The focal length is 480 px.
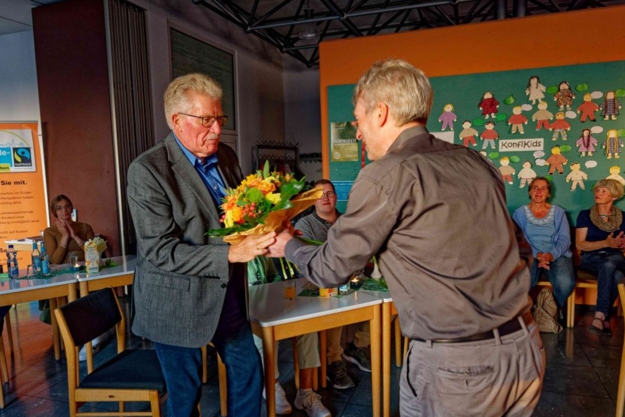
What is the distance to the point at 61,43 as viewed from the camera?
5.77 m

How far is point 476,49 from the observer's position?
582cm

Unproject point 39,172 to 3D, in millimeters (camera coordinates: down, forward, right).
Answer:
(-489, 6441, -3730)

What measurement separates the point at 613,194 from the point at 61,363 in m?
5.62

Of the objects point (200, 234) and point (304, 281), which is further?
point (304, 281)

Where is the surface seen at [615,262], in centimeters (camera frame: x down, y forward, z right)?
(54, 497, 303)

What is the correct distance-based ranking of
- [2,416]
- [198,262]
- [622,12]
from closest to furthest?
[198,262], [2,416], [622,12]

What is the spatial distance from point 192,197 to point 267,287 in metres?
1.22

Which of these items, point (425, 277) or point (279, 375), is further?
point (279, 375)

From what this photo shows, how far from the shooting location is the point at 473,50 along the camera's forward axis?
5.83 meters

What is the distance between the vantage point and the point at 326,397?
3.31 metres

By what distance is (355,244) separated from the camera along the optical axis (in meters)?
1.43

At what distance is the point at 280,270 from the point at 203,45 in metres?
5.26

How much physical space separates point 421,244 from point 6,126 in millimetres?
6751

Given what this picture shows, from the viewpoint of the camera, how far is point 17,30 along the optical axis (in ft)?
22.8

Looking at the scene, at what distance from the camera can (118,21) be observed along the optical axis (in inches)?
225

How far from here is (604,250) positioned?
5174 mm

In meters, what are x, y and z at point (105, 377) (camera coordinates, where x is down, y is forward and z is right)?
(0.88, 2.44, -1.08)

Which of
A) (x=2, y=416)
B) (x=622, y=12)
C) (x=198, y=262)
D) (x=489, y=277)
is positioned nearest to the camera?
(x=489, y=277)

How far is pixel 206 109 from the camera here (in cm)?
202

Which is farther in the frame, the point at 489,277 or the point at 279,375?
the point at 279,375

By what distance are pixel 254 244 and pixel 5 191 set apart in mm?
5963

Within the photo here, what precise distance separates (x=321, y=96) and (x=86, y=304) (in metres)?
4.45
